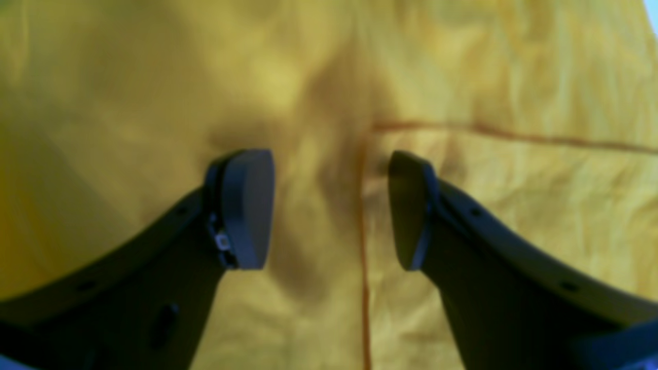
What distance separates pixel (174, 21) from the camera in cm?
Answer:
It's 15.7 centimetres away.
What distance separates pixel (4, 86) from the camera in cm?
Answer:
It's 15.0 centimetres away.
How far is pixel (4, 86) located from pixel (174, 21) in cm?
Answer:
The distance is about 9.9 centimetres.
